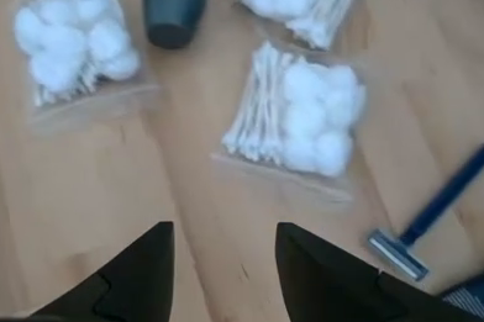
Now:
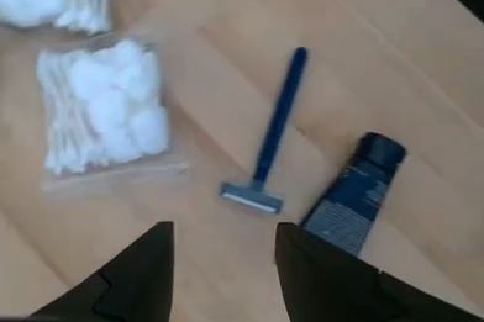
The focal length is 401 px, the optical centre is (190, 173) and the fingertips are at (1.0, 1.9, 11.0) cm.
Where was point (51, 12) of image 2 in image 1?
[288, 13]
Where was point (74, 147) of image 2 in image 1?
[259, 135]
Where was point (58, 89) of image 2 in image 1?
[268, 79]
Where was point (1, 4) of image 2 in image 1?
out of view
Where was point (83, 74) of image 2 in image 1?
[297, 77]
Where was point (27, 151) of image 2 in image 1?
[209, 119]
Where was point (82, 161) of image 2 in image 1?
[260, 151]
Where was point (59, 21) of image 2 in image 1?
[293, 24]
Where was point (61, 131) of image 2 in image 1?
[252, 116]
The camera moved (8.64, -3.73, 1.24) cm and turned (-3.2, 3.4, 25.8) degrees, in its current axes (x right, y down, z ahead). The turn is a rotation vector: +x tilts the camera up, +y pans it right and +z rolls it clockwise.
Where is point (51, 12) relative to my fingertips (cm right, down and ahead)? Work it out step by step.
Same point in image 1: (288, 13)
Lens distortion: small
Corrected for the turn = (288, 13) rotated by (3.2, -3.4, -25.8) degrees = (181, -34)
Parallax in x = 181 - 51 = 130 px
Pixels from centre = 181 - 190 = -9 px
Depth = (focal length * move right - pixels from centre * move ahead) / parallax = (401 * 8.64 - (-9) * 1.24) / 130 = (3464.64 - (-11.16)) / 130 = 3475.8 / 130 = 26.7 cm
Right of the camera ≈ -9.4 cm
Down from the camera ≈ -10.8 cm
From the fingertips = (right, down, depth) - fingertips = (-9.4, -10.8, 26.7) - (1.0, 1.9, 11.0) = (-10.4, -12.7, 15.7) cm
Between the fingers? no
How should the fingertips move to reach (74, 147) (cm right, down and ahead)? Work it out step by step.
Same point in image 1: (259, 135)
Lens distortion: small
Corrected for the turn = (259, 135) rotated by (3.2, -3.4, -25.8) degrees = (208, 92)
Parallax in x = 208 - 74 = 134 px
Pixels from centre = 208 - 190 = 18 px
Depth = (focal length * move right - pixels from centre * move ahead) / parallax = (401 * 8.64 - 18 * 1.24) / 134 = (3464.64 - 22.32) / 134 = 3442.32 / 134 = 25.7 cm
Right of the camera = (x - centre x) * depth / focal length = (74 - 190) * 25.7 / 401 = -7.4 cm
Down from the camera = (y - centre y) * depth / focal length = (147 - 173) * 25.7 / 401 = -1.7 cm
From the fingertips = (right, down, depth) - fingertips = (-7.4, -1.7, 25.7) - (1.0, 1.9, 11.0) = (-8.4, -3.6, 14.7) cm
Between the fingers? no
